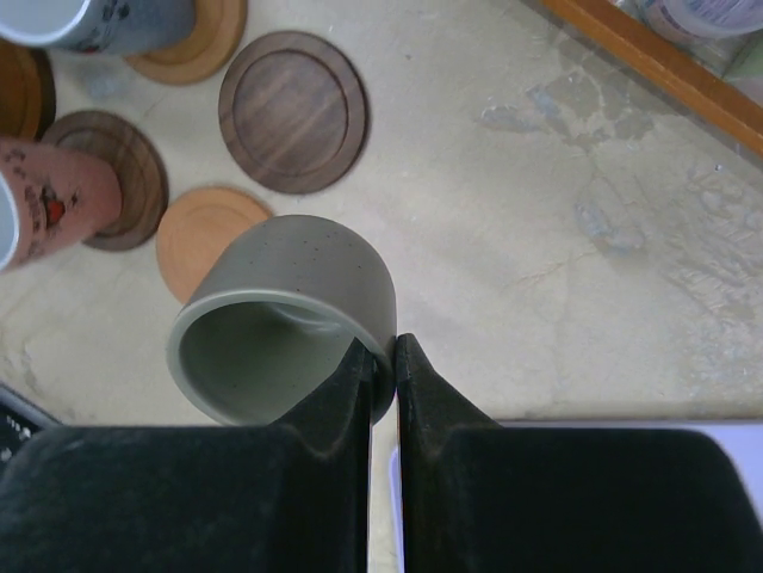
The dark coaster seen at column 292, row 98 is the target; the vertical direction the brownish cup seen at column 60, row 193 needs to travel in the image is up.
Horizontal move in the image needed to bring the brownish cup seen at column 60, row 193 to the dark coaster seen at column 292, row 98: right.
With the brownish cup seen at column 60, row 193 as the reference, the grey-green cup seen at column 301, row 287 lies to the right in the picture.
For the grey-green cup seen at column 301, row 287 versus the dark coaster seen at column 292, row 98 in the camera frame, the vertical direction is down.
Along the camera's depth axis, the brownish cup seen at column 60, row 193 relative to the grey-green cup seen at column 301, row 287 is farther.
the depth move for the dark coaster seen at column 292, row 98 to reach the grey-green cup seen at column 301, row 287, relative to the camera, is closer
